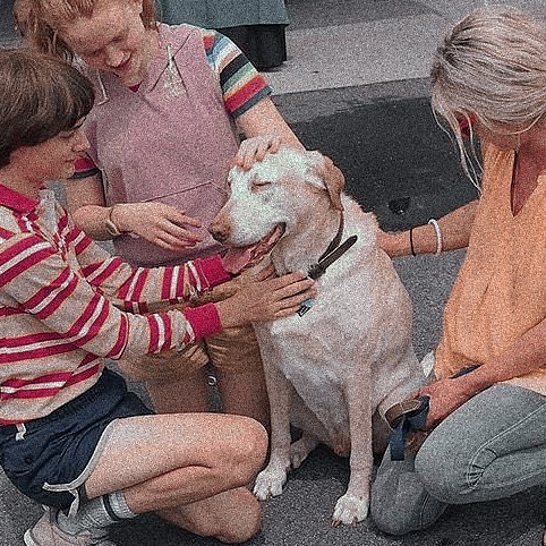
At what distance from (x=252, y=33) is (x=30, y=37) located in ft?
16.4

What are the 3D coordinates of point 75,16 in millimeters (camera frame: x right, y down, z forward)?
(-477, -619, 2594)

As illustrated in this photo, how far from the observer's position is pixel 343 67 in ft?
25.0

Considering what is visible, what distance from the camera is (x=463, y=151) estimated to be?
258 cm

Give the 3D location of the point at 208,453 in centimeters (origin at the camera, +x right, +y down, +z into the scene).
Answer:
(-15, 43, 254)

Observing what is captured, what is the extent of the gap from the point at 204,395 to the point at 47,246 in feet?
3.23

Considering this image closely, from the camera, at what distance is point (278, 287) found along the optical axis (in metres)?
2.64

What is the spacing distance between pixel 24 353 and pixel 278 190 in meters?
0.71

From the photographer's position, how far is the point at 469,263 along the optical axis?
2811 mm

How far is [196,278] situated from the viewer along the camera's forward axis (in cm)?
278

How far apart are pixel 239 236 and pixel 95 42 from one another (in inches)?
23.7

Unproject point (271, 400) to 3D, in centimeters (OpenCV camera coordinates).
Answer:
(0, 36, 300)

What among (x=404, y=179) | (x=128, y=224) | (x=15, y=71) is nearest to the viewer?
(x=15, y=71)

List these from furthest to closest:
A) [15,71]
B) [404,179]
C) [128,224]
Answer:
[404,179] → [128,224] → [15,71]

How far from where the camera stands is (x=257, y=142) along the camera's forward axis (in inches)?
103

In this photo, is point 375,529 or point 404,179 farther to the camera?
point 404,179

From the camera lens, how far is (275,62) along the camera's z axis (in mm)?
7656

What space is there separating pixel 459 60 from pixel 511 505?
1232 millimetres

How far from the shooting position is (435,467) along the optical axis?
8.31 feet

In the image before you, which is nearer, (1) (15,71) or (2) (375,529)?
(1) (15,71)

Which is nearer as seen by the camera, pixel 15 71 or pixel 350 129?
pixel 15 71

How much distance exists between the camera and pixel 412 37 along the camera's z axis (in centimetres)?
826

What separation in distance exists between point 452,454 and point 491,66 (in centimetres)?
89
